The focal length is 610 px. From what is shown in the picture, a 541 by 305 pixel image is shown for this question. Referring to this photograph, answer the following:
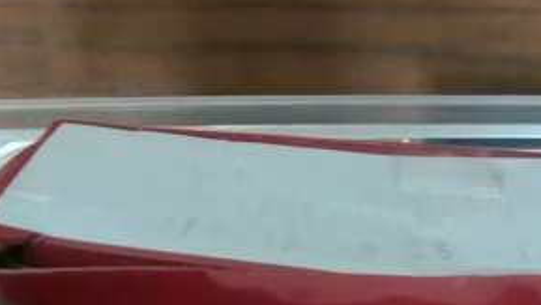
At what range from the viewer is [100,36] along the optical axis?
0.187m

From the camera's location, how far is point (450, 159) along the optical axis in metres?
0.072

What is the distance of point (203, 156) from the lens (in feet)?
0.233

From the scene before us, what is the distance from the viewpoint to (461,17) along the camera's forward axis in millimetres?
192

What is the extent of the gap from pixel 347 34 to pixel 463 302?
0.478 ft

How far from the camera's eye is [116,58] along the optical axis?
0.617 feet

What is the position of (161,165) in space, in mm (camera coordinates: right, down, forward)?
(-12, 2, 69)

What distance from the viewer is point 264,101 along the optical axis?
0.191 metres

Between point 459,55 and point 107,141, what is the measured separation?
5.74 inches

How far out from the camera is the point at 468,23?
0.192 m

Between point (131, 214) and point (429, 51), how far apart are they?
5.93 inches

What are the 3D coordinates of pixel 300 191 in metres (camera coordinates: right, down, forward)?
(0.003, 0.004, 0.066)

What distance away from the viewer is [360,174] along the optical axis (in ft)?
0.226

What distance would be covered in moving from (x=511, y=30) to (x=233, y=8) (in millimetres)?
87

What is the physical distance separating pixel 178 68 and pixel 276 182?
12.8 centimetres

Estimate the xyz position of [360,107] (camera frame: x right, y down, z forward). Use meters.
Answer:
(0.028, -0.014, 0.192)

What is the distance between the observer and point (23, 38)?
0.612 feet
